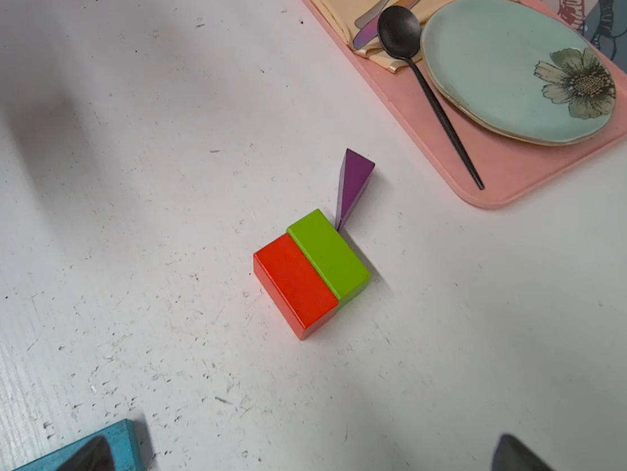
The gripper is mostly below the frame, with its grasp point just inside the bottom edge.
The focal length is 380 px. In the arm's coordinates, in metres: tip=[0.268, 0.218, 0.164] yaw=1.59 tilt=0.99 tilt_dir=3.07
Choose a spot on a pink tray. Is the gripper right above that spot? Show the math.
Pink tray: pixel (516, 166)
Spot straight below the gripper: (271, 466)
Error right in the picture ≈ 0.213 m
Error up in the picture ≈ 0.225 m
Picture right, in the arm's axes = (cos(yaw), sin(yaw)) = (cos(1.59), sin(1.59)) = (-0.019, 1.000)
Picture up, in the arm's axes = (-sin(yaw), cos(yaw)) = (-1.000, -0.019)
Move = error right · picture right + error up · picture up = 0.213 · (-0.019, 1.000) + 0.225 · (-1.000, -0.019) = (-0.229, 0.209) m
Goal = tip + move = (0.268, 0.218) + (-0.229, 0.209) = (0.039, 0.427) m
Length of the move = √((-0.229)² + 0.209²) = 0.310 m
Lined up (within 0.02 m)? 0.310 ≥ 0.02, so no
